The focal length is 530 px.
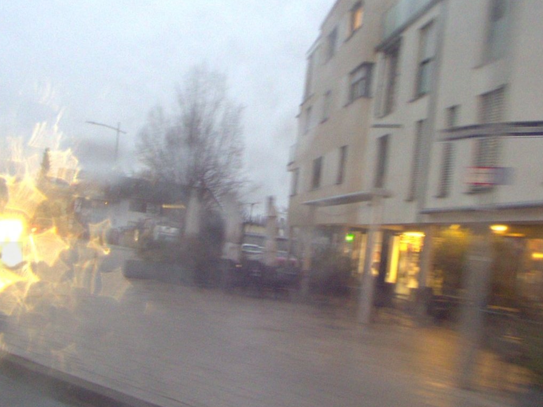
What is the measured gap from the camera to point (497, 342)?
23.4 ft

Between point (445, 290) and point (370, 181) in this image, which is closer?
point (445, 290)

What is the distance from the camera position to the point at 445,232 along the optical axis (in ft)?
55.5

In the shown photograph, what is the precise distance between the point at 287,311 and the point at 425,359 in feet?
15.7

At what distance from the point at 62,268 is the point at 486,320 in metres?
15.9

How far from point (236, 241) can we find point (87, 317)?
29.5 ft

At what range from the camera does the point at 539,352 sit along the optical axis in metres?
5.58

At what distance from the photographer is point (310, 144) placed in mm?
28159

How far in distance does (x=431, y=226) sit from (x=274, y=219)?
4751 millimetres

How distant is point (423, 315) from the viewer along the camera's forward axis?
15.7 meters

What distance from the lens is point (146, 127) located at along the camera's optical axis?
21.8 m

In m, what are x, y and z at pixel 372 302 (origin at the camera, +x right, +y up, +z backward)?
(2.34, -2.22, -12.23)

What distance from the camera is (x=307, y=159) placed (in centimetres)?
2808

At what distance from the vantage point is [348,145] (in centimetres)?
2198

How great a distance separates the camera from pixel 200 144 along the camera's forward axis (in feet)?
68.4

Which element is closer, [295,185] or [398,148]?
[398,148]

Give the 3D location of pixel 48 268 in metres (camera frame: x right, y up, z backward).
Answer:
(-7.85, -2.18, -17.92)

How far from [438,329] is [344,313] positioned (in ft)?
7.72

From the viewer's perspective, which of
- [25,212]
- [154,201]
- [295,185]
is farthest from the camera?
[25,212]

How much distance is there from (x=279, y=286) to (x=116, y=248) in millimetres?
23563

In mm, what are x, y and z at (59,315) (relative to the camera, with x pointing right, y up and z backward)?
(-3249, -1649, -7779)

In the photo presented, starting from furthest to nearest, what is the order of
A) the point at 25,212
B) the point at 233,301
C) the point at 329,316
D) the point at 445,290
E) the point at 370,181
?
the point at 25,212, the point at 370,181, the point at 445,290, the point at 233,301, the point at 329,316

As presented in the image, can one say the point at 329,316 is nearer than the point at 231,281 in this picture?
Yes
